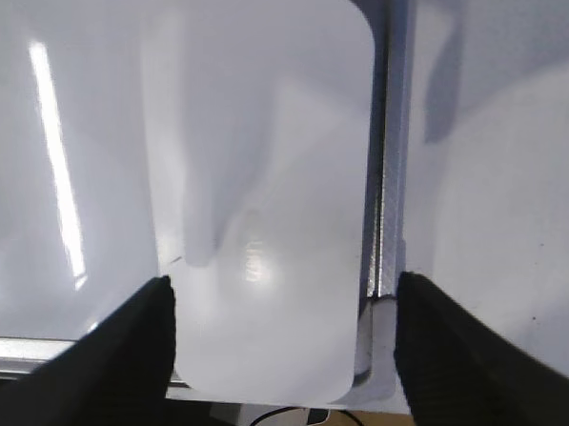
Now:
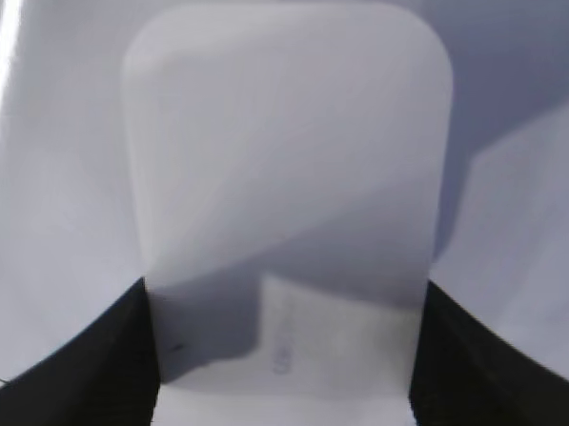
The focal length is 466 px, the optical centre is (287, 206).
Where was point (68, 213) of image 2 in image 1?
out of view
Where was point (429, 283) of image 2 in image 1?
on the gripper
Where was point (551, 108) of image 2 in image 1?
out of view
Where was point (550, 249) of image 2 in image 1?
out of view
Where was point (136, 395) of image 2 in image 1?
on the gripper
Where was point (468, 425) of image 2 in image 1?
on the gripper
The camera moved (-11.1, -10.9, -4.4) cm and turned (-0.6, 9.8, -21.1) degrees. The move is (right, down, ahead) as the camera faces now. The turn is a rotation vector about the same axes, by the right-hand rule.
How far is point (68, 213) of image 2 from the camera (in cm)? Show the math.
In image 1: out of view, so can't triangulate
Estimated depth ≈ 19.5 cm
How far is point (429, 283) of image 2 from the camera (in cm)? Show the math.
In image 1: it moves with the camera, so can't triangulate
Estimated depth ≈ 11.1 cm
